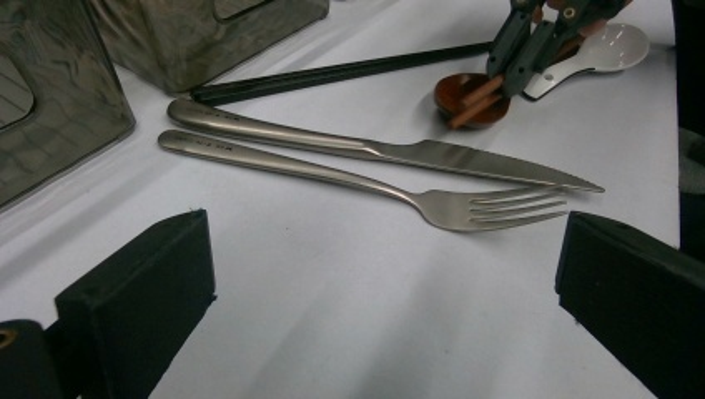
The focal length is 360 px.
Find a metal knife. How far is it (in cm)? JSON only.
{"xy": [429, 153], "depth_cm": 19.2}
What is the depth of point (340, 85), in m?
0.228
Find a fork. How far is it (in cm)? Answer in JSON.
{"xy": [456, 211], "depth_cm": 17.4}
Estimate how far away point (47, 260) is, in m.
0.137
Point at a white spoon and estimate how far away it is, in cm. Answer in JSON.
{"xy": [612, 50], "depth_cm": 27.4}
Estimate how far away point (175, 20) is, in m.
0.174
